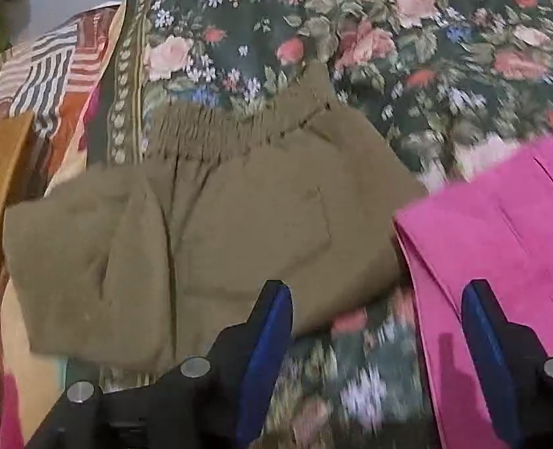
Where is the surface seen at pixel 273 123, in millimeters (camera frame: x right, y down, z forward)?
(-4, -81, 321)

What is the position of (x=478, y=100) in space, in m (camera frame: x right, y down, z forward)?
(0.123, -0.077, 0.222)

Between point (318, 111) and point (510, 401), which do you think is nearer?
point (510, 401)

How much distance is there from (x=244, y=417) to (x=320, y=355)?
0.167 meters

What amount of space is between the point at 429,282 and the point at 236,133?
22.6 centimetres

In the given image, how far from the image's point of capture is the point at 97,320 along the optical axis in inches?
10.70

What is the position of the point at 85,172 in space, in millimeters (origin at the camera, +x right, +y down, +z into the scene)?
(-181, -43, 351)

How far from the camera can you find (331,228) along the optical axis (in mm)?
252

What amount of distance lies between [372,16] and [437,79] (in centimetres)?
13.8

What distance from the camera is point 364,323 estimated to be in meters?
0.217

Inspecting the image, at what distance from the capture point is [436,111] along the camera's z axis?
9.72 inches

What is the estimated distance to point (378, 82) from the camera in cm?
31.5

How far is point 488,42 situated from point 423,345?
0.986ft

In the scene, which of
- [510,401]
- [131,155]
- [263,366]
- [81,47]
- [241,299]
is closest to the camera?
[510,401]

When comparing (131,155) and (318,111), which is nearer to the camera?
(318,111)

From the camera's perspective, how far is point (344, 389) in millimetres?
187

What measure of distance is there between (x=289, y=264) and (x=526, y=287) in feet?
0.485

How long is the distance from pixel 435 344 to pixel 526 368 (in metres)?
0.087

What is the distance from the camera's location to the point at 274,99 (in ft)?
1.107

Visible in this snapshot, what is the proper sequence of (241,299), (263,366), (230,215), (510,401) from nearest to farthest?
(510,401) < (263,366) < (241,299) < (230,215)

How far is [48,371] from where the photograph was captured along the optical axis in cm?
24.1

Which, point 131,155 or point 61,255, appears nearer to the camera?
point 61,255

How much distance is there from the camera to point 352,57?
0.365 meters
